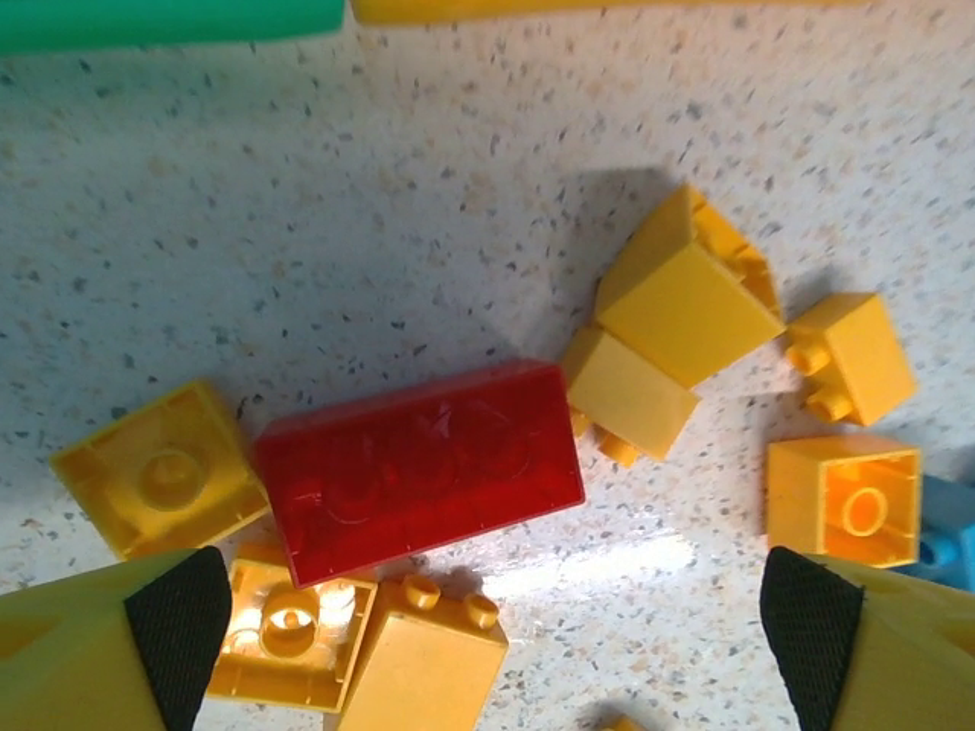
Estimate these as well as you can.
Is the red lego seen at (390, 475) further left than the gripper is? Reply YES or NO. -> YES.
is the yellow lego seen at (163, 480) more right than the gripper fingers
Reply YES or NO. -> NO.
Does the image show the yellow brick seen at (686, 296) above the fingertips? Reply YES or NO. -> YES.
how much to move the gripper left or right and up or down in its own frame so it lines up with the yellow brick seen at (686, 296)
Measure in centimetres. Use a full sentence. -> The sideways and vertical offset from the gripper's axis to the yellow brick seen at (686, 296) is 4.1 cm to the right and 2.7 cm up.
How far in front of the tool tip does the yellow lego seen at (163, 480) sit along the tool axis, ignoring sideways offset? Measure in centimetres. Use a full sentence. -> Moving straight along its axis, the tool tip reaches the level of the yellow lego seen at (163, 480) after 3.0 cm.
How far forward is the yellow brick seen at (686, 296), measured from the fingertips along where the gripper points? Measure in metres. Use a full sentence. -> Depth-wise, along the approach, the yellow brick seen at (686, 296) lies in front of the fingers by 0.056 m.
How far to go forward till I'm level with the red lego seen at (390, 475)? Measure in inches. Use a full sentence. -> The along-axis distance from the fingertips to the red lego seen at (390, 475) works out to 1.2 in.
